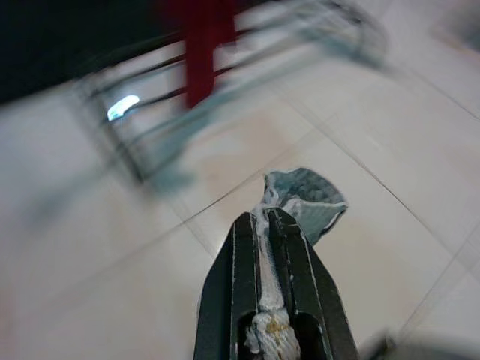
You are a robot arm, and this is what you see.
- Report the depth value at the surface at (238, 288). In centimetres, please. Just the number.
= 7.1
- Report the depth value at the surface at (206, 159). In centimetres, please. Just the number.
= 87.7
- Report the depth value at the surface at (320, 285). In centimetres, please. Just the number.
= 7.4
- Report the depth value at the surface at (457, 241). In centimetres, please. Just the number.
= 83.2
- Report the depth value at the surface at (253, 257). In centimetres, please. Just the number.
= 8.1
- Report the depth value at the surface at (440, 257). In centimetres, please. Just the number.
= 80.4
